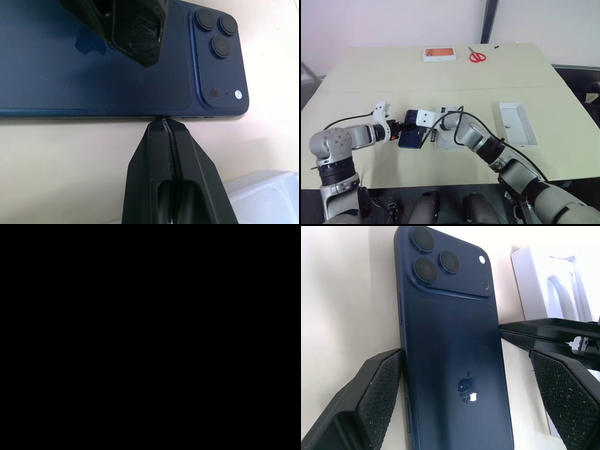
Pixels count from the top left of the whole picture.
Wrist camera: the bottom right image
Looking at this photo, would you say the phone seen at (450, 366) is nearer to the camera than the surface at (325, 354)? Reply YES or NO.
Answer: NO
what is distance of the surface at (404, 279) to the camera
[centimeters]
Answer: Around 9.5 centimeters.
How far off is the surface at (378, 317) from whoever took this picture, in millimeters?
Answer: Close to 98 millimeters.
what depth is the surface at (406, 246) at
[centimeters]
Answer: It's roughly 9.8 centimeters from the lens.
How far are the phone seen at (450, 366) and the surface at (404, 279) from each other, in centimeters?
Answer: That's roughly 5.2 centimeters.
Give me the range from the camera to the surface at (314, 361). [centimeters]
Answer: 8.0 centimeters or so.
